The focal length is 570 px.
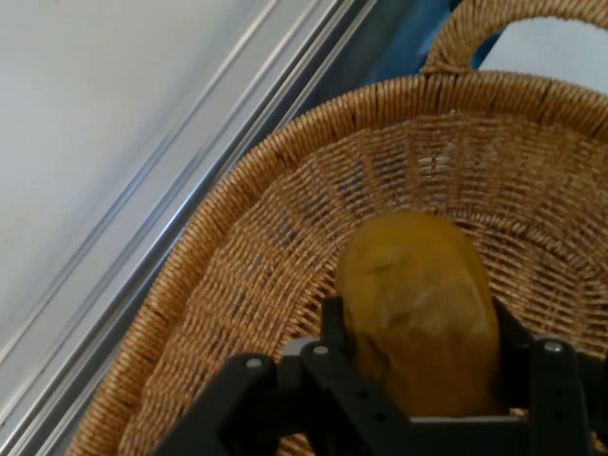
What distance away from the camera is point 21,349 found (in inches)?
15.19

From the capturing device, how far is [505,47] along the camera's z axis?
1.270 ft

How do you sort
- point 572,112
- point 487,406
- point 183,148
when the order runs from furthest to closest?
point 183,148 > point 572,112 > point 487,406

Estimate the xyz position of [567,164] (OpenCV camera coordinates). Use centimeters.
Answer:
(12.8, -3.1, 28.3)

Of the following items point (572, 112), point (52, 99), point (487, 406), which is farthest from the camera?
point (52, 99)

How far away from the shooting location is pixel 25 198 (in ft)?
1.170

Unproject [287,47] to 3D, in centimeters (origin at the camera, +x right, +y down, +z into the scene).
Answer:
(-1.3, -13.5, 43.0)

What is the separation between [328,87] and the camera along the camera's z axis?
1.417ft

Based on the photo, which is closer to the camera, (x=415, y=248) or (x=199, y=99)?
(x=415, y=248)

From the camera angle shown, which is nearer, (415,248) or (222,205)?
(415,248)

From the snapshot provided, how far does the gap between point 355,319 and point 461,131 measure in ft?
0.581

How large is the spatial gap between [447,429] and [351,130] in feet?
0.720

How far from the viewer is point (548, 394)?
0.109 metres

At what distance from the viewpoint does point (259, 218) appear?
1.006 ft

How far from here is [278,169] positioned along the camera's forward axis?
30.5 centimetres

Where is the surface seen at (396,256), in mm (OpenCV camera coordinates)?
(25, 8, 155)

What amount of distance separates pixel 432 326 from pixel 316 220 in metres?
0.180

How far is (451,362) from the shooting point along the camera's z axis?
14.3cm

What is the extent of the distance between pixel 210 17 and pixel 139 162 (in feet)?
0.378

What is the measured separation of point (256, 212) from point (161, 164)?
0.137 meters

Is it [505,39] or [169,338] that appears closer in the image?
[169,338]

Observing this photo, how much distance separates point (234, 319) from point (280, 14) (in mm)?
257

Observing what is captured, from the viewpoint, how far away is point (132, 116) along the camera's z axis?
15.60 inches
